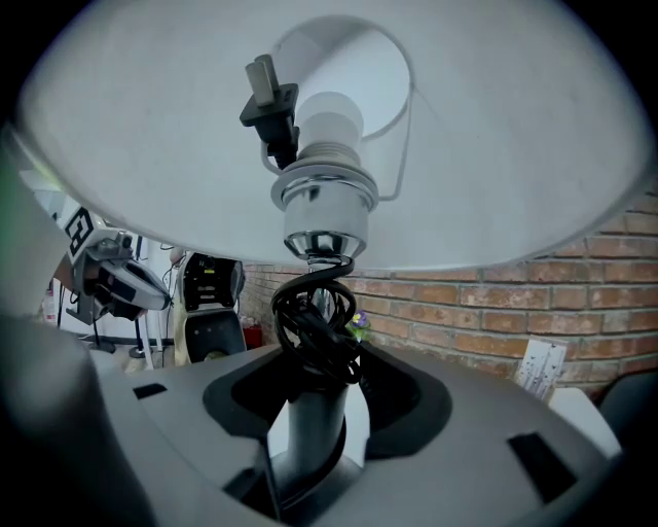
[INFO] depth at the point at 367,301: 0.511 metres
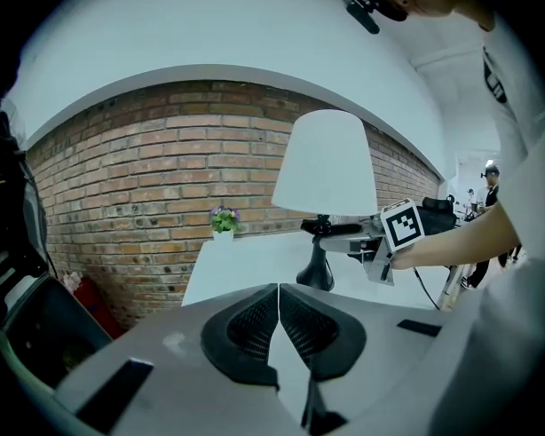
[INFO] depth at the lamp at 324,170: 0.184 metres
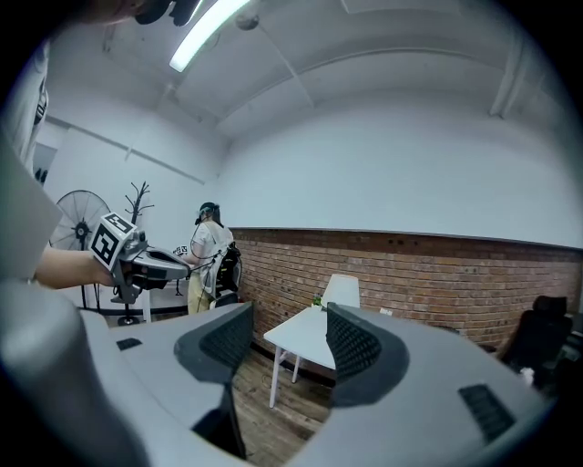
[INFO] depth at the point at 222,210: 1.861 metres
